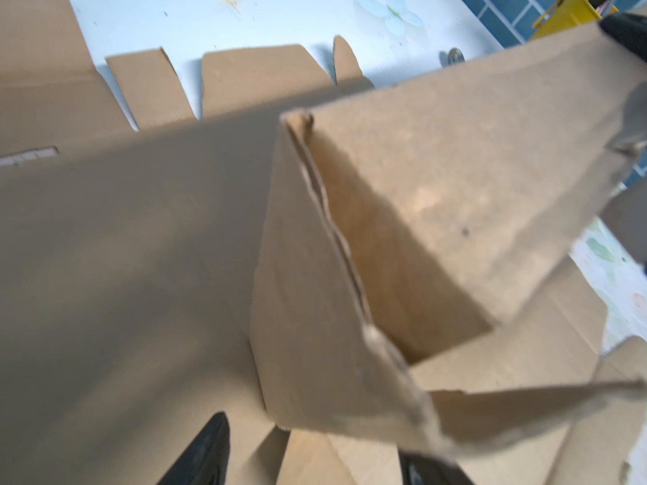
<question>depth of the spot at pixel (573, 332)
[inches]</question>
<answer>Estimated at 12.1 in.</answer>
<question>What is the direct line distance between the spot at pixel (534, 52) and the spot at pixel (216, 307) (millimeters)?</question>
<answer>Around 191 mm, point to point.</answer>
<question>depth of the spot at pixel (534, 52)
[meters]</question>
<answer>Roughly 0.097 m from the viewpoint.</answer>
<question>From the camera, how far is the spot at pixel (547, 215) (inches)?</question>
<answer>About 2.2 in.</answer>
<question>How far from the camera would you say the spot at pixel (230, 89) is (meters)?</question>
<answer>Roughly 0.262 m.</answer>
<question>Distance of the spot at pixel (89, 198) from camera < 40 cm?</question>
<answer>Yes</answer>
